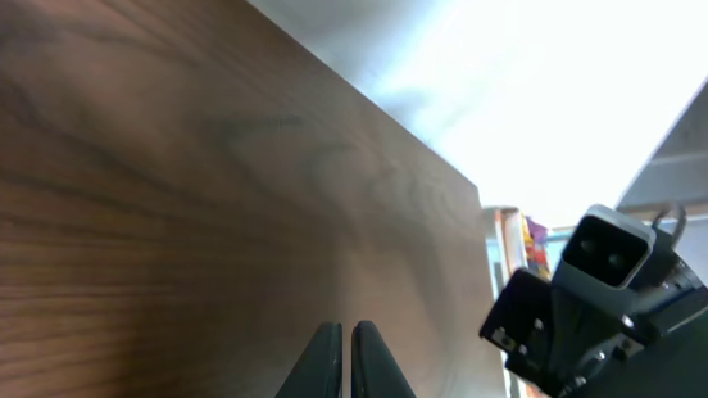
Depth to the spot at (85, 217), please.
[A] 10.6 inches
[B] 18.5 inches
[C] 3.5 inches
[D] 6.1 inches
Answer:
D
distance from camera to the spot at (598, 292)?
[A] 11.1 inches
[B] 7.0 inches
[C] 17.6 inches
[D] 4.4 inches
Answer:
A
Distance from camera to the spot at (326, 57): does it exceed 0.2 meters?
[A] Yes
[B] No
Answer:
A
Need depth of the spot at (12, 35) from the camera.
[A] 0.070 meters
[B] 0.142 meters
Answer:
B
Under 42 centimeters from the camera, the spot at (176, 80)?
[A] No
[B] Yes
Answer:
B
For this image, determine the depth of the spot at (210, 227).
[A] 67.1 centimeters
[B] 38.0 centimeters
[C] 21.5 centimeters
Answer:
C
